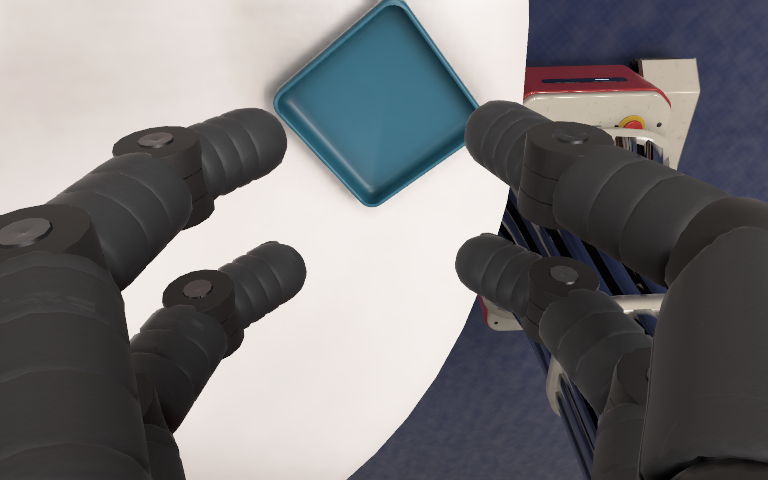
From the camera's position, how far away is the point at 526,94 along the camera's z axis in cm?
89.6

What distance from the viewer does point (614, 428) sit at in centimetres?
9.4

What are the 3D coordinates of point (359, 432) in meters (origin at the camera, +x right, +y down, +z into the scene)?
(-0.024, 0.189, 0.528)

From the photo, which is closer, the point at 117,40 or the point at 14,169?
the point at 117,40

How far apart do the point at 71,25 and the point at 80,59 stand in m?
0.020

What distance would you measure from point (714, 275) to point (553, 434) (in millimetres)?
1871

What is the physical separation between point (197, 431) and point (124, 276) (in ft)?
1.608

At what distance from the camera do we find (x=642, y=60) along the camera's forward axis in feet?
3.313

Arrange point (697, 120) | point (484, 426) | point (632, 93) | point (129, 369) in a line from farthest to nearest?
point (484, 426) > point (697, 120) > point (632, 93) > point (129, 369)

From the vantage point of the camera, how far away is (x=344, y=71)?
33.2 cm

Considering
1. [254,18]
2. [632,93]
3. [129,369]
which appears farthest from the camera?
[632,93]

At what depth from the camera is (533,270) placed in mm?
128

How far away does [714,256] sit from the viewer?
0.069 metres

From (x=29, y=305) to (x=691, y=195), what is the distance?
91 millimetres

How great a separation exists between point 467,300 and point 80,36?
1.079ft

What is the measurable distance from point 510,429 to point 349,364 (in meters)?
1.420

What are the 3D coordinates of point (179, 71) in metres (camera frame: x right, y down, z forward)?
(-0.126, -0.104, 0.332)

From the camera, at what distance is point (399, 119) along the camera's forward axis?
0.350 meters

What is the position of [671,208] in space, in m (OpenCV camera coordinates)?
(0.044, -0.005, 0.082)

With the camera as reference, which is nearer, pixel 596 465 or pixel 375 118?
pixel 596 465

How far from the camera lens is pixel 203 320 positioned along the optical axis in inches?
4.63

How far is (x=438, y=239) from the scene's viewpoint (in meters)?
0.406

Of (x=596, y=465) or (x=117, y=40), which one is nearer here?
(x=596, y=465)
